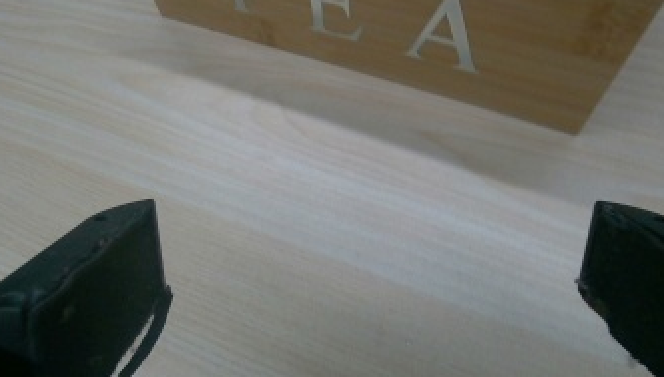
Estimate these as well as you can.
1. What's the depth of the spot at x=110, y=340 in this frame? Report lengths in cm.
6.9 centimetres
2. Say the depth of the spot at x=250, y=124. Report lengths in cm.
20.2 centimetres
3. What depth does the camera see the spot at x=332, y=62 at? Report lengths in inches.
8.6 inches
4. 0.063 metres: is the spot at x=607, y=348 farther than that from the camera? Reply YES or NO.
YES
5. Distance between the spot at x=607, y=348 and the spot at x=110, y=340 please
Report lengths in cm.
14.6 centimetres
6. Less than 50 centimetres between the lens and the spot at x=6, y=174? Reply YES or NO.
YES
